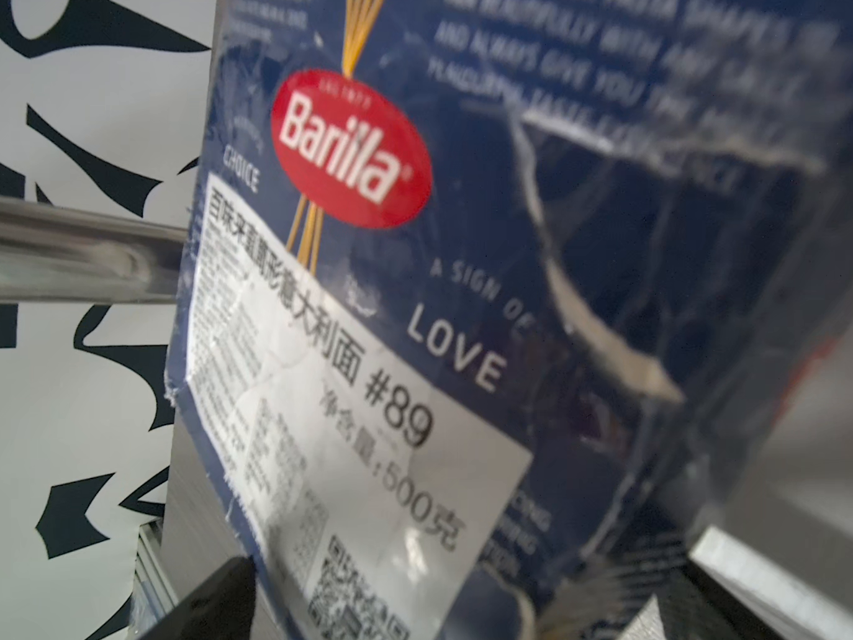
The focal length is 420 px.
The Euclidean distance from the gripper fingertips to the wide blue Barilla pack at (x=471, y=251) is 2.9 in.
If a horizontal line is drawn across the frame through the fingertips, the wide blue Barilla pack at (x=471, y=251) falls above it.
